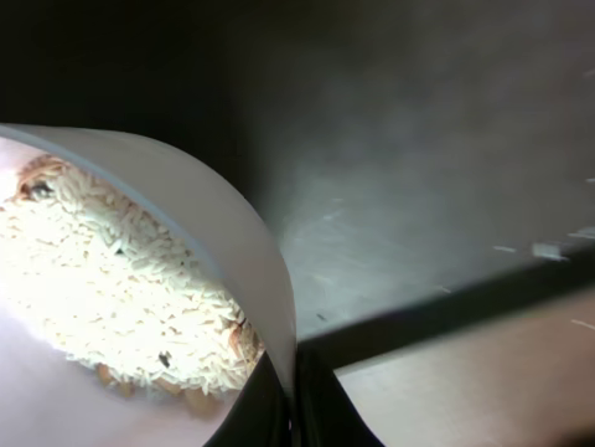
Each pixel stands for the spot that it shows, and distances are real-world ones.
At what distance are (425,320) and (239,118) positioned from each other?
113mm

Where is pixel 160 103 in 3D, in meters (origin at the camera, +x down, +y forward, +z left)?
(-0.041, 0.137, 0.047)

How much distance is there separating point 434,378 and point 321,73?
0.490ft

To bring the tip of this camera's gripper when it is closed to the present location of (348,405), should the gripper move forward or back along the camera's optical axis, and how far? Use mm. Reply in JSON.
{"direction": "back", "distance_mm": 30}

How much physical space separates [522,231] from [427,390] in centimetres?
8.9

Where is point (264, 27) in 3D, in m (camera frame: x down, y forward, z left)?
(-0.064, 0.131, 0.011)

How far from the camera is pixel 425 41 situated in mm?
136

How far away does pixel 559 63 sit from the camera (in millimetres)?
141

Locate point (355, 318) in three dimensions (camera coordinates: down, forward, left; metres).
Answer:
(0.041, 0.176, -0.025)

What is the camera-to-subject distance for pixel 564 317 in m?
0.186

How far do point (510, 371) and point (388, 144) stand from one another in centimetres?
13.1

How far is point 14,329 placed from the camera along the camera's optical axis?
0.123 meters

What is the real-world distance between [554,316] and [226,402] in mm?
152

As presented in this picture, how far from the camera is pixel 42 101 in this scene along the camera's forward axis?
0.134 m

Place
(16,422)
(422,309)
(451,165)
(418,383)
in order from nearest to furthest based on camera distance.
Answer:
1. (16,422)
2. (451,165)
3. (422,309)
4. (418,383)

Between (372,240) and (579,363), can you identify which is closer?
(372,240)

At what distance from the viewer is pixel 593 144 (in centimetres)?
15.3

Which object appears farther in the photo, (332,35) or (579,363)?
(579,363)

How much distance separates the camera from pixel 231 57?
0.133 m

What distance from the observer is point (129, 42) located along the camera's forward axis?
0.425 ft

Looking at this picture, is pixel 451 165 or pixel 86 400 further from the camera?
pixel 451 165

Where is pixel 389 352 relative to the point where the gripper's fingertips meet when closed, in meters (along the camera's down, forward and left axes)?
(0.023, 0.084, -0.044)

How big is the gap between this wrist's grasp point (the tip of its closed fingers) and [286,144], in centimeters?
8.0

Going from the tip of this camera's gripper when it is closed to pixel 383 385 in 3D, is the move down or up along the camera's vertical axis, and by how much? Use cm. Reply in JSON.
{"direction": "down", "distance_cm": 4.4}

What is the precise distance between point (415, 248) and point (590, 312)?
0.306ft

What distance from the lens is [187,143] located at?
0.469 ft

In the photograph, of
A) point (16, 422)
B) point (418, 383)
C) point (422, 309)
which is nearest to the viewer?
point (16, 422)
